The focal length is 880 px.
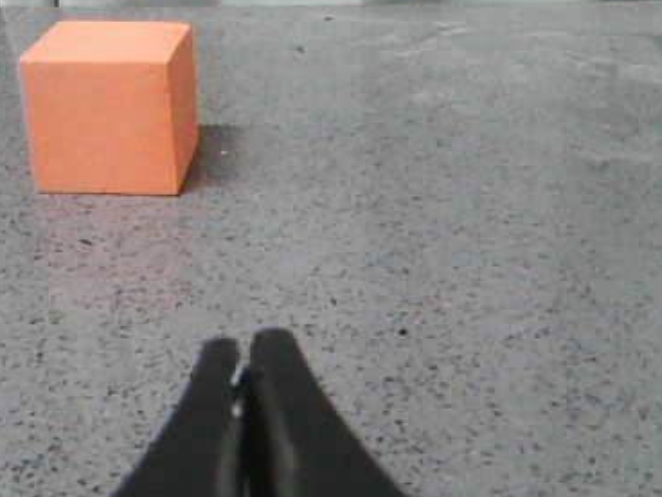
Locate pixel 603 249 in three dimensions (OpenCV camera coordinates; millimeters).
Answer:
(99, 0, 338)

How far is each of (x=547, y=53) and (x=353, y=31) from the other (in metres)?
0.12

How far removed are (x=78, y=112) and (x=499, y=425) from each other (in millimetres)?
202

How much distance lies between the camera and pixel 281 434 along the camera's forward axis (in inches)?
3.53

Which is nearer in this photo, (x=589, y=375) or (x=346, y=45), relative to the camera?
(x=589, y=375)

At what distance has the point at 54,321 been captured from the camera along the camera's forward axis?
286mm

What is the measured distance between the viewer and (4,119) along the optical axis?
17.24 inches

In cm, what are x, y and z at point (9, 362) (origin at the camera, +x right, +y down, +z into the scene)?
(-9.7, 3.5, 26.6)

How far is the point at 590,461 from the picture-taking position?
24.2cm

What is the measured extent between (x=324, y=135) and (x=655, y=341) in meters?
0.19

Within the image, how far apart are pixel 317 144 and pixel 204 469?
34.2cm

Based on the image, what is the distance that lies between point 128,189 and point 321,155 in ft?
0.30

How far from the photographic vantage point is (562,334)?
0.29 meters

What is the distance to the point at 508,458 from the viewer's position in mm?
242

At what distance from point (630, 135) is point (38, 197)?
27.4 centimetres

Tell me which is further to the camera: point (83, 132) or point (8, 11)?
point (8, 11)

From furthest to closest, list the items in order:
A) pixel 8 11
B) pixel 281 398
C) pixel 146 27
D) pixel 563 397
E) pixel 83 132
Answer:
pixel 8 11 → pixel 146 27 → pixel 83 132 → pixel 563 397 → pixel 281 398

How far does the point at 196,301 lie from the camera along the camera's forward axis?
29.8 centimetres

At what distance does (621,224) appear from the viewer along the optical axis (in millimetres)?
355

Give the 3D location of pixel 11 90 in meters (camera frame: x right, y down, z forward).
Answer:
(-0.178, -0.087, 0.475)

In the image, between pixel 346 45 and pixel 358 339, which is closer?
pixel 358 339

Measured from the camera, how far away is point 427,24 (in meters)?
0.60

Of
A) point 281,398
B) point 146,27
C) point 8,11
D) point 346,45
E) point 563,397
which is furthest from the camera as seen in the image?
point 8,11
